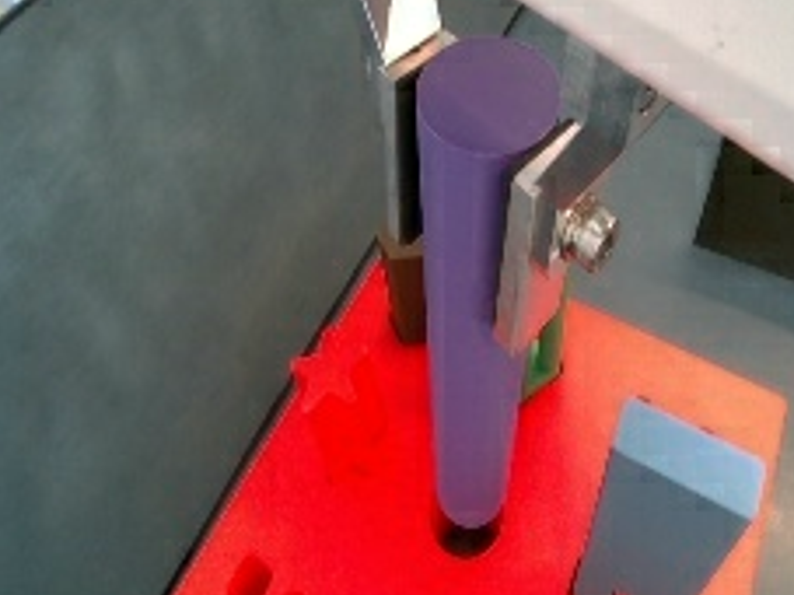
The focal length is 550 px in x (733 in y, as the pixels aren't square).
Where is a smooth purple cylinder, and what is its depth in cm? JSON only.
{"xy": [484, 106], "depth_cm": 12.1}
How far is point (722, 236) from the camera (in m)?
0.370
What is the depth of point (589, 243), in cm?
11.1
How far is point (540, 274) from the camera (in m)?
0.121
